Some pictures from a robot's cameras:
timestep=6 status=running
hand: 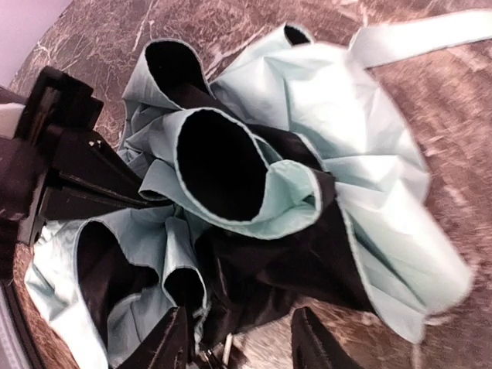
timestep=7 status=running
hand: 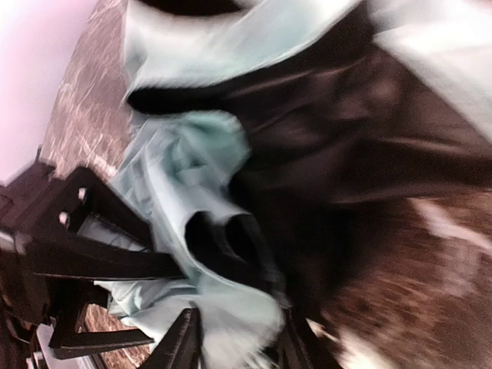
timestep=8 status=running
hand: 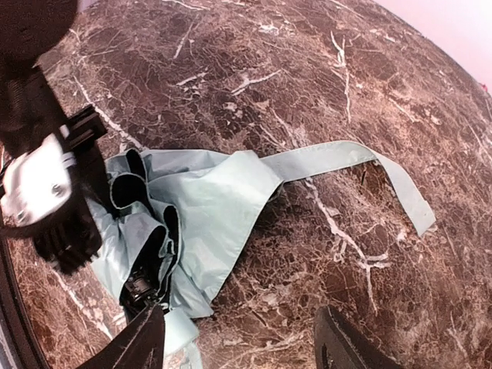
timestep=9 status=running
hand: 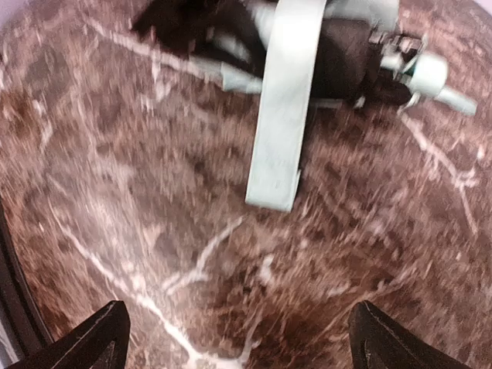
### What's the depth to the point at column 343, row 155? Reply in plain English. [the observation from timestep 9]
Depth: 17.9cm.

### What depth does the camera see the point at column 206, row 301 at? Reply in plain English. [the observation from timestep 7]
Maybe 9.9cm.

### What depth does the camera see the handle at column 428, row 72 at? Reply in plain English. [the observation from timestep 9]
Depth: 13.3cm.

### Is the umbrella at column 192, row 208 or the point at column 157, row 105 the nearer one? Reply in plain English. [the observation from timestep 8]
The umbrella at column 192, row 208 is in front.

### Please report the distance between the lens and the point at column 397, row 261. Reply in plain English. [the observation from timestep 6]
Its depth is about 10.1cm.

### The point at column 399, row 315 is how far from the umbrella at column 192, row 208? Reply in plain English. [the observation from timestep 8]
roughly 20.7cm

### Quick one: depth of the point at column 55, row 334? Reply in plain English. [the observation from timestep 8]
19.5cm.

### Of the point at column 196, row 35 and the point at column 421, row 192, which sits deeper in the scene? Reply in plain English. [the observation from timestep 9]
I think the point at column 421, row 192.

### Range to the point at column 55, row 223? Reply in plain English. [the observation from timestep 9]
Roughly 17.4cm.

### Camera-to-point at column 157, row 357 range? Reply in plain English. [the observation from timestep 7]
I'd say 6.0cm.

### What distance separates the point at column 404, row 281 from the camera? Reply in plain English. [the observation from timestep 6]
That's 10.2cm.

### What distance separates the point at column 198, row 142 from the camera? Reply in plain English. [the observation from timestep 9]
Depth: 18.8cm.

